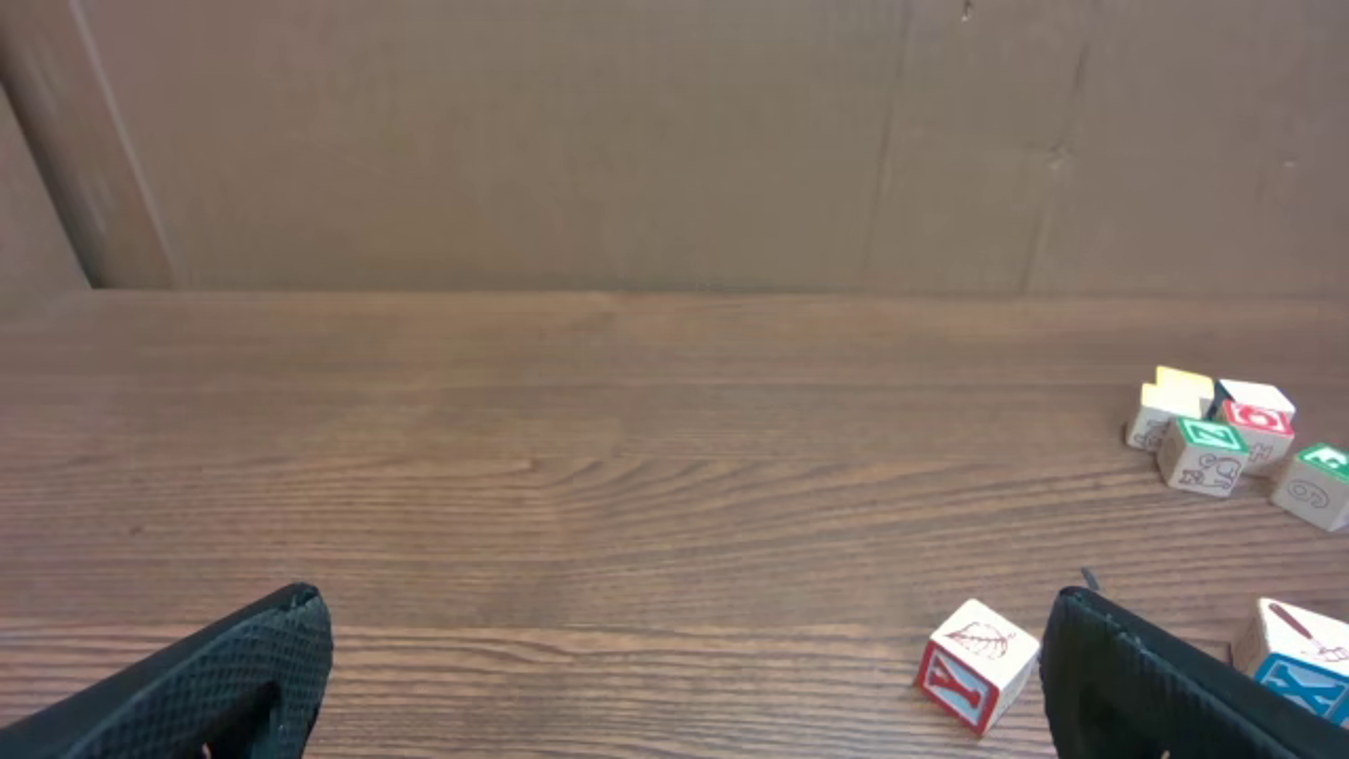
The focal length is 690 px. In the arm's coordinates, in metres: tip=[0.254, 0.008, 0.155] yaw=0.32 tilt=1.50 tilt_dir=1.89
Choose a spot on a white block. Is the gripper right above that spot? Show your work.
White block: at (976, 663)
Going straight down, the gripper lands: below the image
Gap right in the image ≈ 0.112 m
Gap up in the image ≈ 0.100 m
Image right, in the arm's axes = (cos(yaw), sin(yaw)) = (cos(0.32), sin(0.32)) = (0.949, 0.315)
Image up, in the arm's axes = (-sin(yaw), cos(yaw)) = (-0.315, 0.949)
Move = gap right · image right + gap up · image up = 0.112 · (0.949, 0.315) + 0.100 · (-0.315, 0.949) = (0.075, 0.130) m
New position = tip + move = (0.254, 0.008) + (0.075, 0.130) = (0.329, 0.138) m
Distance to move = √(0.075² + 0.130²) = 0.150 m
Lined up (within 0.02 m)? 0.150 ≥ 0.02, so no
